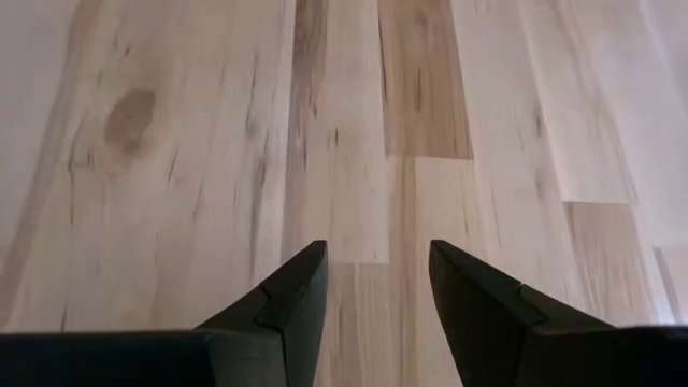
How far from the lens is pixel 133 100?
0.148 m

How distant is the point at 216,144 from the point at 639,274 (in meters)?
0.201

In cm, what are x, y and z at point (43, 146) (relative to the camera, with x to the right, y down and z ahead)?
(-12.1, -1.9, 13.6)

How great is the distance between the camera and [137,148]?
14.2 centimetres

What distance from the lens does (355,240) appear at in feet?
0.472

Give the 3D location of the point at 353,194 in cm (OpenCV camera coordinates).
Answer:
(0.1, 0.0, 15.1)

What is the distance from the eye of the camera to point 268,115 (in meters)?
0.157

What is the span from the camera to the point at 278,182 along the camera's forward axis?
0.147 m

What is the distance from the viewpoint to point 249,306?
6.5 centimetres

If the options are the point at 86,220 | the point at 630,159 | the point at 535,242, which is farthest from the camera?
the point at 630,159

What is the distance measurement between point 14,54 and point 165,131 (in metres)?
0.072

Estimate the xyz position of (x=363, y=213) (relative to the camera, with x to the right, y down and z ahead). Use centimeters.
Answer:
(0.6, 0.8, 14.8)

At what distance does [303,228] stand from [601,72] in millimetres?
196

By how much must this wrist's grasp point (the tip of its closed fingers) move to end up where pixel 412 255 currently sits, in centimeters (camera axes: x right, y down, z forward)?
(1.5, 0.7, 3.7)

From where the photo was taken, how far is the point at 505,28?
0.201 metres

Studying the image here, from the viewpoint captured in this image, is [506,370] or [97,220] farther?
[97,220]

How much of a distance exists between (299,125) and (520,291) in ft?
0.381

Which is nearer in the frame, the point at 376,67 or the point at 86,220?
the point at 86,220

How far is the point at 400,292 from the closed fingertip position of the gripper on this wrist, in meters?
0.038

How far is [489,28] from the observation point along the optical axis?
199mm

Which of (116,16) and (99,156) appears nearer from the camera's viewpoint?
(99,156)

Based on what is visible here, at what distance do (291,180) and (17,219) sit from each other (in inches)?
3.94

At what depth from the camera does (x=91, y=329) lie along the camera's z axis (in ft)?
0.387

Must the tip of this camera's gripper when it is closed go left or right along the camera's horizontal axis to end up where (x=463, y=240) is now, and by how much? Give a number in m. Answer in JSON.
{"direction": "right", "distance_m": 0.039}

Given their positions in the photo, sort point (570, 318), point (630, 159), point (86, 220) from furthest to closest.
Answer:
point (630, 159), point (86, 220), point (570, 318)

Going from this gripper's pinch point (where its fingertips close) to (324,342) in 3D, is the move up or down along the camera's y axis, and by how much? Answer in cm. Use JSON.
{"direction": "down", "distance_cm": 3.7}

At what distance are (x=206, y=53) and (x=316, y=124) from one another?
6.2 centimetres
